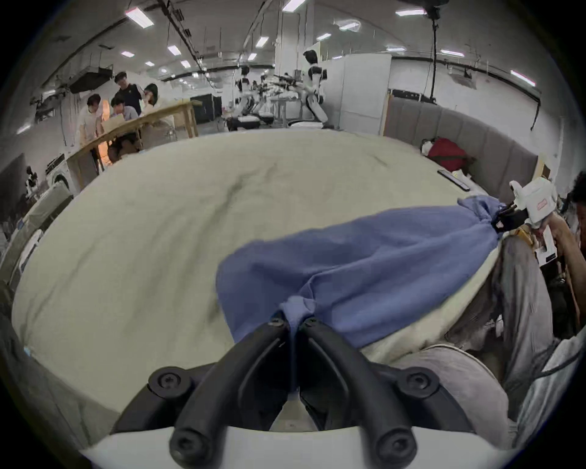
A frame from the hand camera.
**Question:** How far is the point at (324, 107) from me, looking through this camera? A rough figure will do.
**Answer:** 122 in

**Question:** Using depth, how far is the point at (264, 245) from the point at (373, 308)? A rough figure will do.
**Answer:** 5 in

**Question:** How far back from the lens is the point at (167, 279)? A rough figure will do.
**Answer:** 5 in

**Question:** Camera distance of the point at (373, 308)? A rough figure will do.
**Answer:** 5 in

